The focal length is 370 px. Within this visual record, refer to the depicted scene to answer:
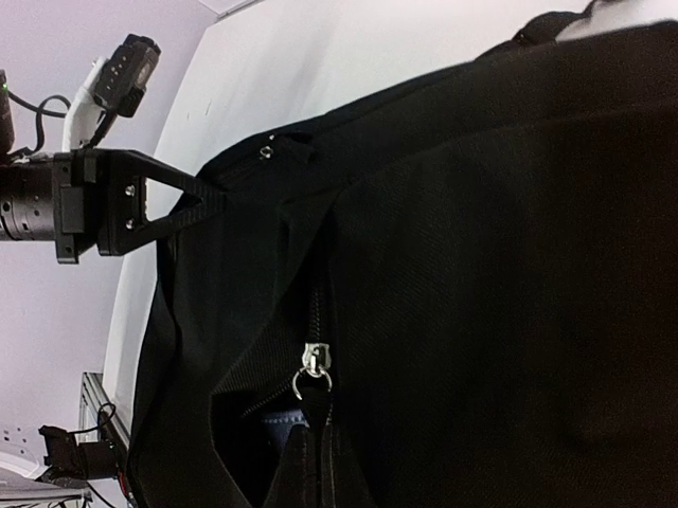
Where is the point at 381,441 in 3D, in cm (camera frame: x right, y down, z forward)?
(1.9, 6.9, 12.2)

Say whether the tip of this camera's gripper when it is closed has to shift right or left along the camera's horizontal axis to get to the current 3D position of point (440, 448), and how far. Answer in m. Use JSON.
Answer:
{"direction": "right", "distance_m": 0.035}

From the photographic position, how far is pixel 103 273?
56.9 cm

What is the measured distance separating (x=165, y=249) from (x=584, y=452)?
0.279 metres

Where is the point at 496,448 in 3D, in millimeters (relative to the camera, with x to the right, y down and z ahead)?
(54, 63, 100)

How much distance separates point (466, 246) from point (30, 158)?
0.269 metres

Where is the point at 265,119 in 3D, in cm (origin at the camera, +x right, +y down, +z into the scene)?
(-7.2, -14.9, 37.7)

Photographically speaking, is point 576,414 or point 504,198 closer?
point 576,414

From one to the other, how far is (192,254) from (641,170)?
0.839ft

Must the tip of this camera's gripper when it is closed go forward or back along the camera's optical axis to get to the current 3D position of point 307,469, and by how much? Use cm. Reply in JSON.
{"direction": "back", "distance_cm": 2.3}

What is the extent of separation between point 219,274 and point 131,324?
387 millimetres

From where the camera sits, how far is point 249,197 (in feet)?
0.727

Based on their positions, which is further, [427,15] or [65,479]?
[65,479]

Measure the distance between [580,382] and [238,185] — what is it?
213 mm

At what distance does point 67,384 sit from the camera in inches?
21.50

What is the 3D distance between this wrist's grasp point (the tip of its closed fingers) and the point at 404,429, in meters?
0.036

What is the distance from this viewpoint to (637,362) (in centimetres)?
8.0

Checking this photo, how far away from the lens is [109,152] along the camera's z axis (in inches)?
7.29

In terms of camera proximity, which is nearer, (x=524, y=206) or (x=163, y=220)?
(x=524, y=206)

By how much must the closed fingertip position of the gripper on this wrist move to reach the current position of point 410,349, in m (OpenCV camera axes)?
(0.026, -0.017, 0.033)

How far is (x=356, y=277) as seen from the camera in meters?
0.146

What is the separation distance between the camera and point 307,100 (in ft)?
1.111

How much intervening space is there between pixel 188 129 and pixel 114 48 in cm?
22.8

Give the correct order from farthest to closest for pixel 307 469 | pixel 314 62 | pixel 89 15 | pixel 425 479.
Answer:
1. pixel 89 15
2. pixel 314 62
3. pixel 425 479
4. pixel 307 469

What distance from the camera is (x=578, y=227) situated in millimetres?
102

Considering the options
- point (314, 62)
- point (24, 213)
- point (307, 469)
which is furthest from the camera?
point (314, 62)

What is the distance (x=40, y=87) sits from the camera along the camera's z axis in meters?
0.408
